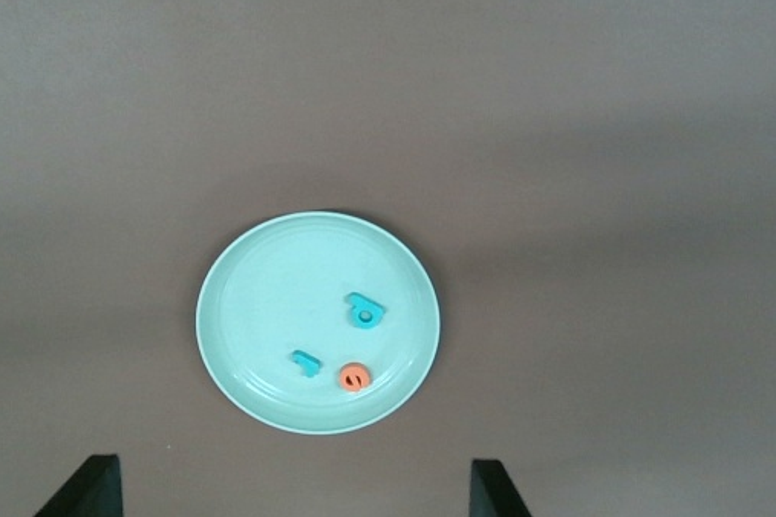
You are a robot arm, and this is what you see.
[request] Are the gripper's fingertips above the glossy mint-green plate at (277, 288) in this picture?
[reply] nope
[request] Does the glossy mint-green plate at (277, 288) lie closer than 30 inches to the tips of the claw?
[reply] yep
